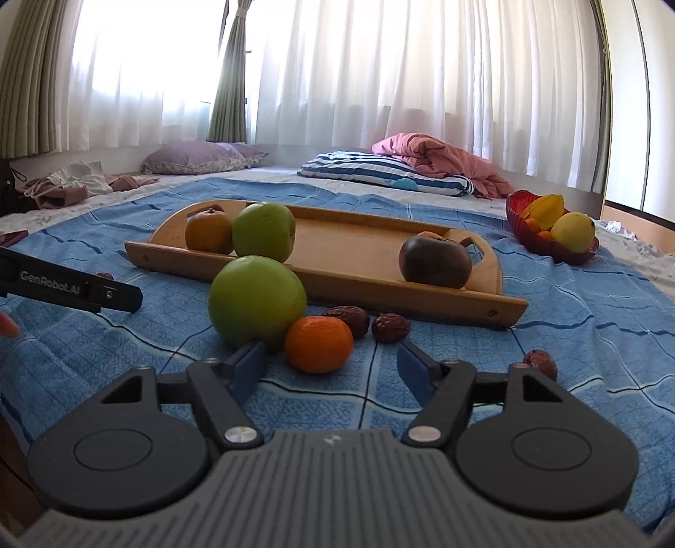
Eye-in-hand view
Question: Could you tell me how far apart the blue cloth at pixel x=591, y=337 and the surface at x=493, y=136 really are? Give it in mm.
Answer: 1644

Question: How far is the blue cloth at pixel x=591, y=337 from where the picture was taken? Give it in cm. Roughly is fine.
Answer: 19

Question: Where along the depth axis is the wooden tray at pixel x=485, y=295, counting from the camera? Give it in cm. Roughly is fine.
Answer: 23

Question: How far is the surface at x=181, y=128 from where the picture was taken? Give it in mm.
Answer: 1408

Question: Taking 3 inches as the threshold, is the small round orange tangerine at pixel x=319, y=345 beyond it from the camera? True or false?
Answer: True

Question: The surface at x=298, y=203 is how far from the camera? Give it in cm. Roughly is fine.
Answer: 59

